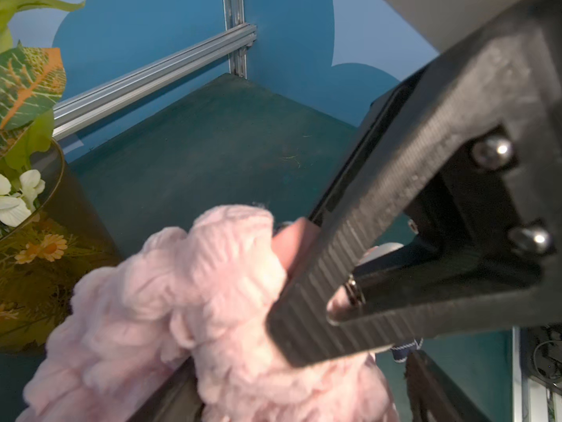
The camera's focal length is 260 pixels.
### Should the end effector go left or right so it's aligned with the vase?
Left

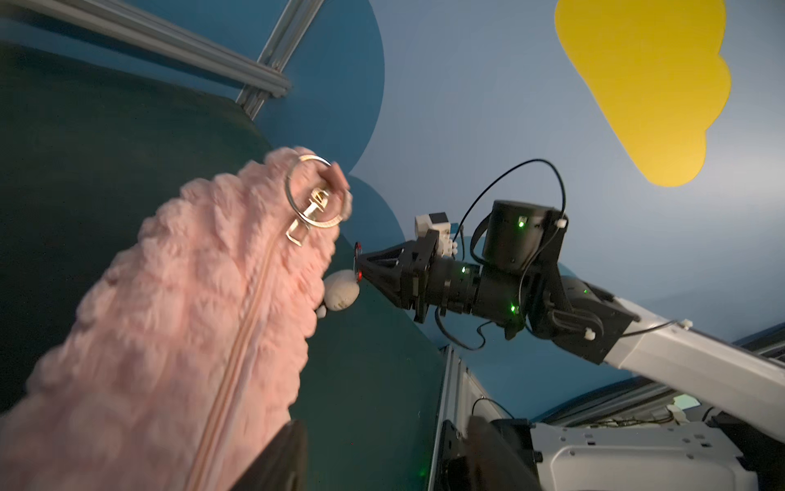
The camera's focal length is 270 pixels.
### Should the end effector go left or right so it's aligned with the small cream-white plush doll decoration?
Left

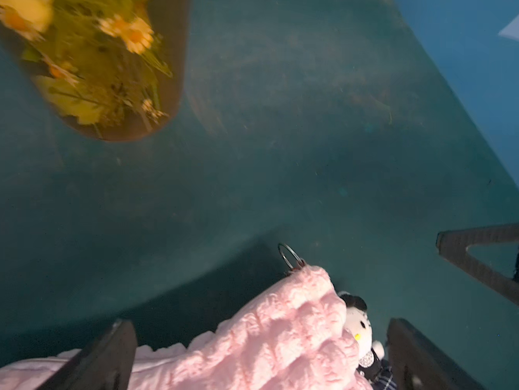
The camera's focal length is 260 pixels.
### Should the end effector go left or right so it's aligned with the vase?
Left

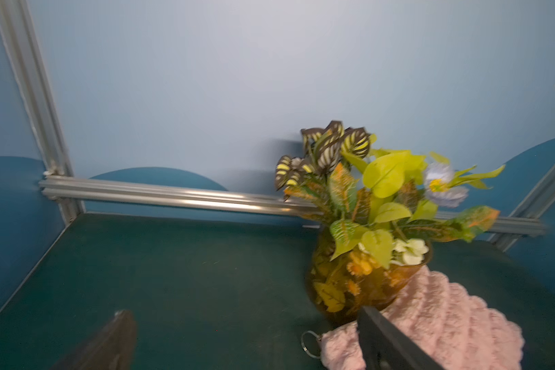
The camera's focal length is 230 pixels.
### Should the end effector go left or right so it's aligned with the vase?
Right

